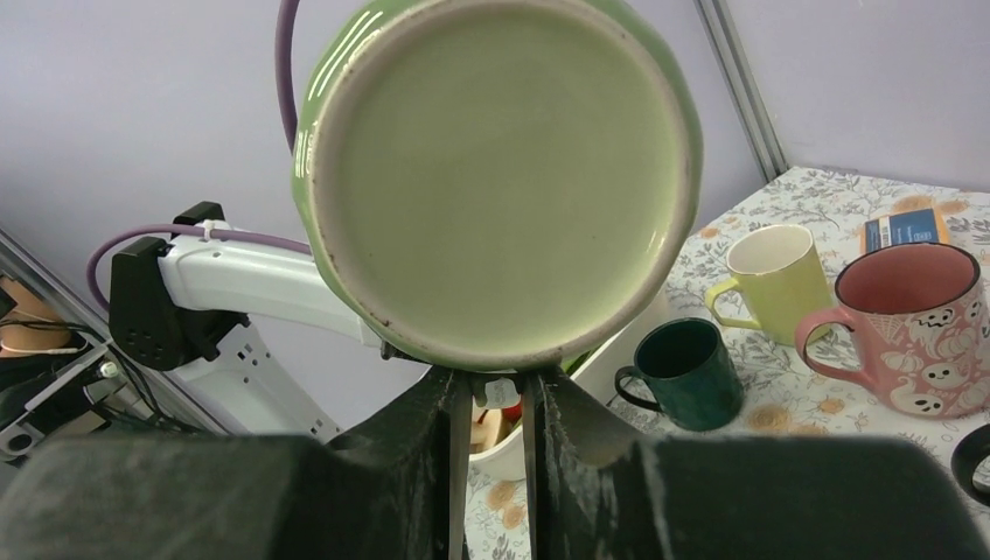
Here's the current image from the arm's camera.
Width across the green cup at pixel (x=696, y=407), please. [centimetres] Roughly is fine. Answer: 11 cm
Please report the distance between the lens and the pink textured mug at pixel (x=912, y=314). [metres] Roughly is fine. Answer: 0.35 m
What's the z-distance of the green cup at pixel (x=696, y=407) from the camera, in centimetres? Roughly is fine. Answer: 49 cm
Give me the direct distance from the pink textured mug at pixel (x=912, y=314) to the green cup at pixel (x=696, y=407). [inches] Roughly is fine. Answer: 8 in
